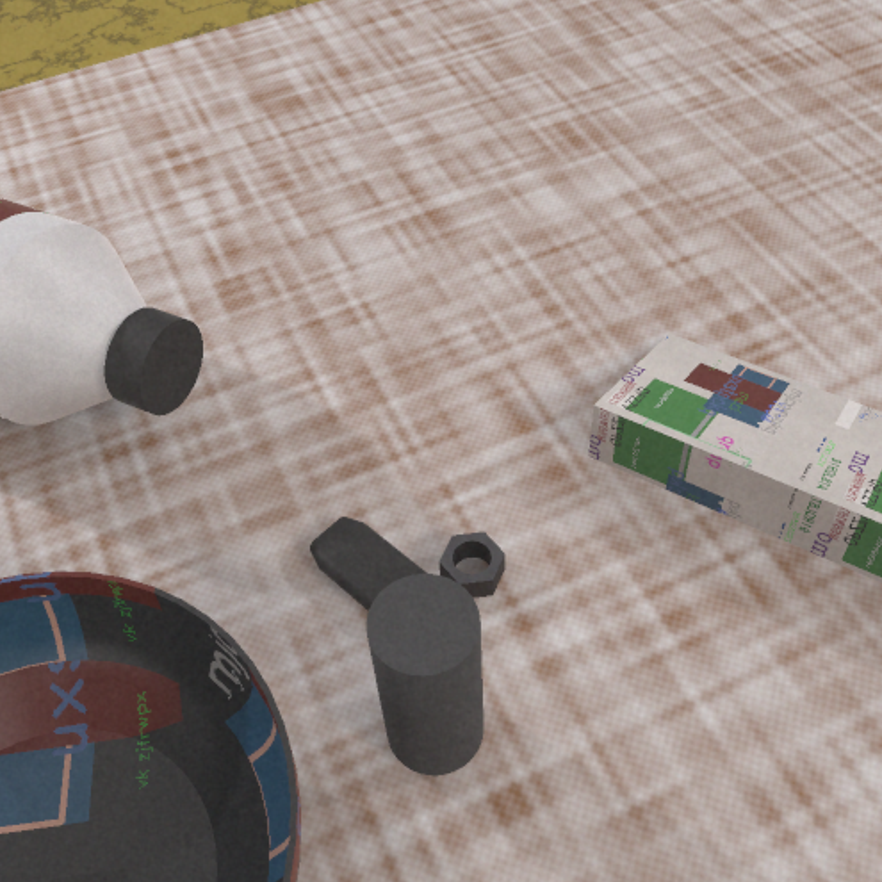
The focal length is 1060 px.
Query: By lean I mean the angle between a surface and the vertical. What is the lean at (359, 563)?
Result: 90 degrees
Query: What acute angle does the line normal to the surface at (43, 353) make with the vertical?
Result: 64 degrees
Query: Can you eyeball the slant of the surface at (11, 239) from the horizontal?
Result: 2 degrees
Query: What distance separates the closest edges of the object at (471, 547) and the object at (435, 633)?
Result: 0.025 m
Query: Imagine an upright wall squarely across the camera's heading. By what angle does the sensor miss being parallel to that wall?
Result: 51 degrees
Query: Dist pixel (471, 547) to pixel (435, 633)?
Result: 0.073 m
